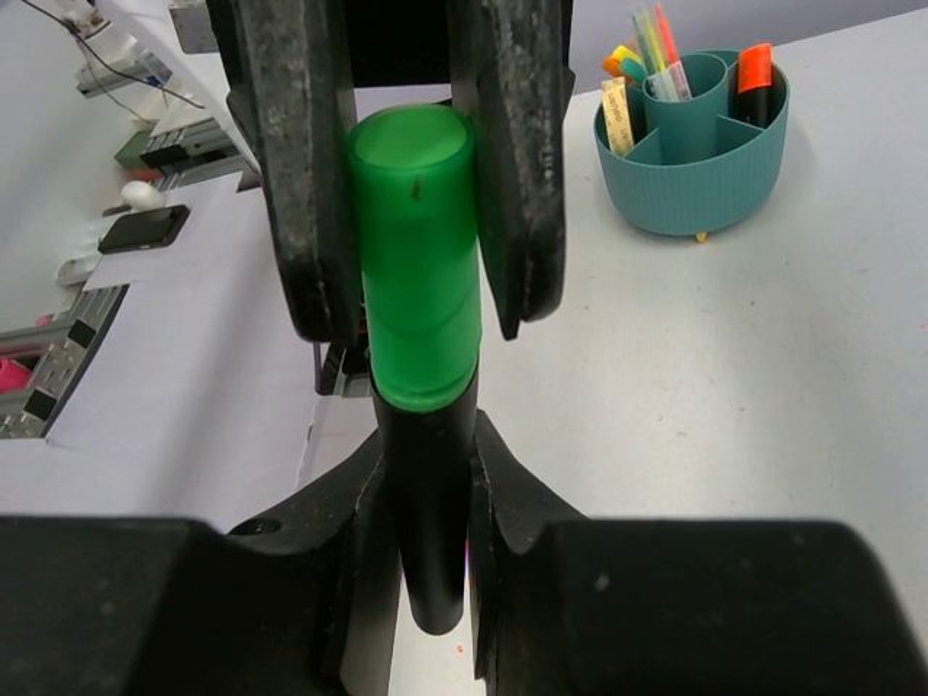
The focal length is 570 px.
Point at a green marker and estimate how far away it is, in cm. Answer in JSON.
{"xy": [411, 152], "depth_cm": 6.5}
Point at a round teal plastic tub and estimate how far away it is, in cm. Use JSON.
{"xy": [703, 167], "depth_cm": 42.1}
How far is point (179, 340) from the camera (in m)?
0.692
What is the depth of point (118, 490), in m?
0.584
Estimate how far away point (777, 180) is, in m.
0.505
